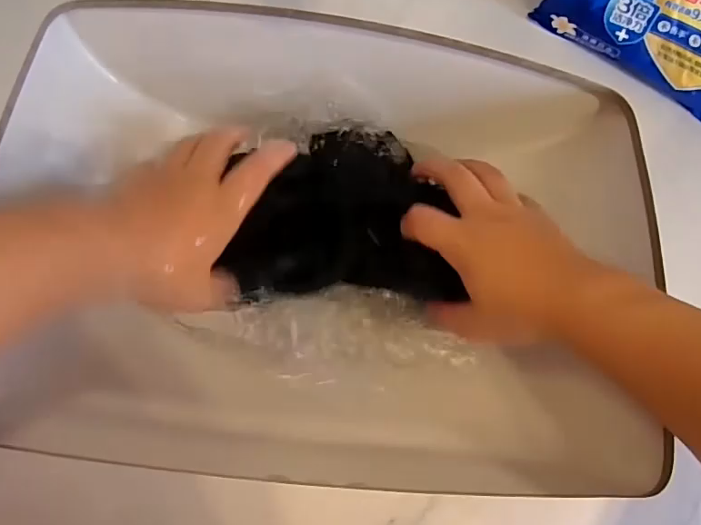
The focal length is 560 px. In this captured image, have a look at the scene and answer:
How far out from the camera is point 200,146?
353mm

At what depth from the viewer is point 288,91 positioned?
0.428 m

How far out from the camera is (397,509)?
0.838ft

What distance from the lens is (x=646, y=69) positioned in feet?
1.265

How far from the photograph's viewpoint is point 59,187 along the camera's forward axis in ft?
1.198

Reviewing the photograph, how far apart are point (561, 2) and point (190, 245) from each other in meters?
0.328

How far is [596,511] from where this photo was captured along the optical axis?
0.273m

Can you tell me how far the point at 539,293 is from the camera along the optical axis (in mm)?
326

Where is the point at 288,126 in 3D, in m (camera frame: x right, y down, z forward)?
(-0.048, -0.112, 0.449)

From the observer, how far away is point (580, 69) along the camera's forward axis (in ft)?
1.297

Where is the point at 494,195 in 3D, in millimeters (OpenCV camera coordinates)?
(96, -46, 367)

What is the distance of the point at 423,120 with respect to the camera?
45.9 cm

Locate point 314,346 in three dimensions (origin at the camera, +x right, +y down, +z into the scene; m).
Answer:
(-0.026, 0.060, 0.398)
